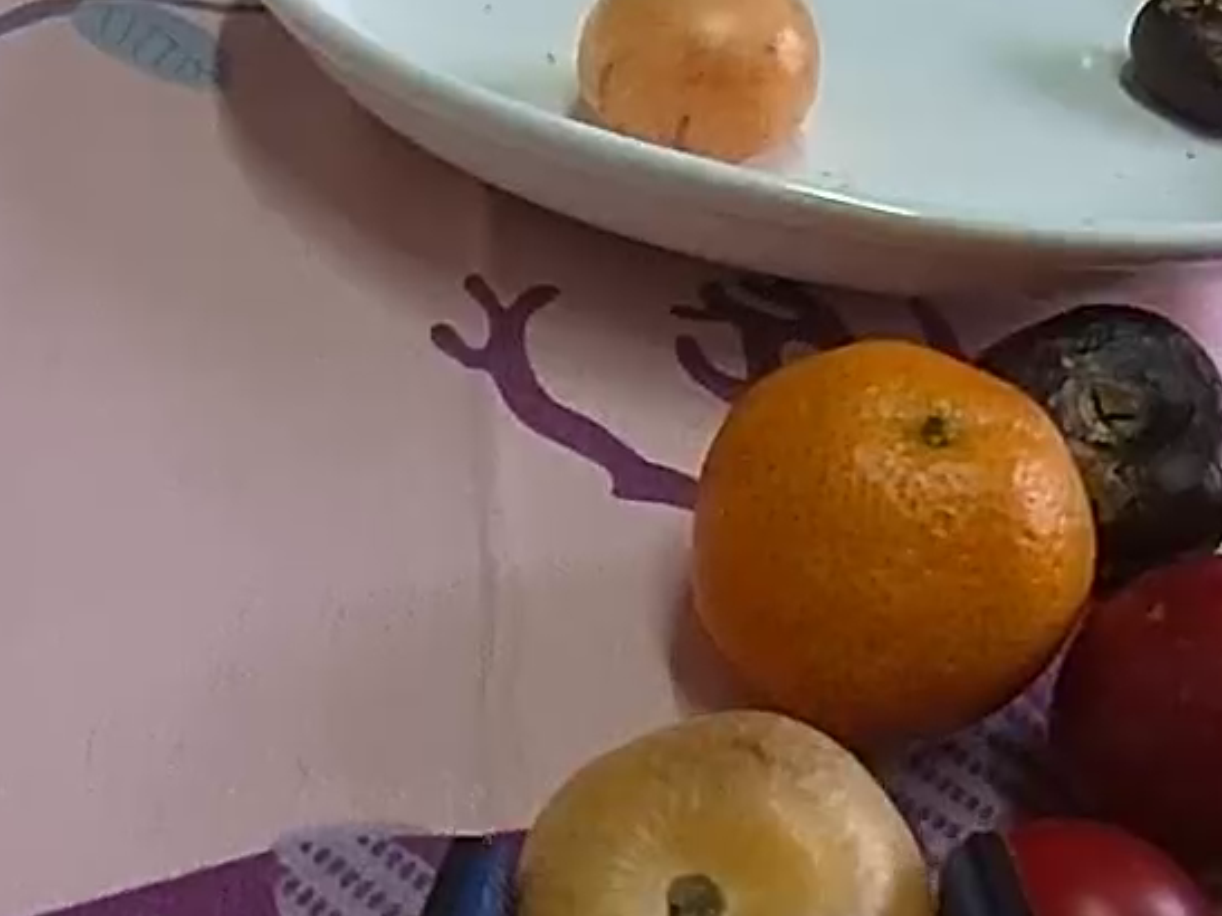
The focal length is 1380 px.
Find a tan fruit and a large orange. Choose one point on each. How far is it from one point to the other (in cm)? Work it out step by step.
Tan fruit: at (722, 888), depth ≈ 11.5 cm
Large orange: at (883, 506), depth ≈ 14.2 cm
Offset in the image plane ≈ 3.7 cm
Depth offset = 14.2 − 11.5 = 2.7 cm
Total distance = √(offset in the image plane² + depth offset²) = √(3.7² + 2.7²) = 4.6 cm
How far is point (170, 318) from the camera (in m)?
0.201
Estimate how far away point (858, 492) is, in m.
0.143
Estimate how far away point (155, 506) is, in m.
0.176
